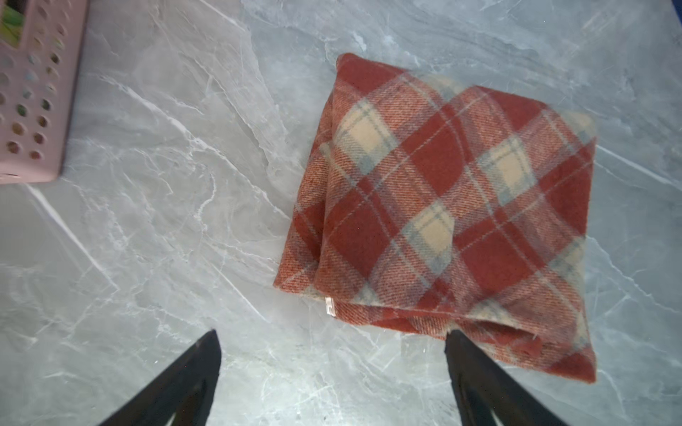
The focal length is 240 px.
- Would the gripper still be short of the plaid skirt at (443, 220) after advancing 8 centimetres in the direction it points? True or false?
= True.
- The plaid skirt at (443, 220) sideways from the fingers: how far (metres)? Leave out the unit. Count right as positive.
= +0.093
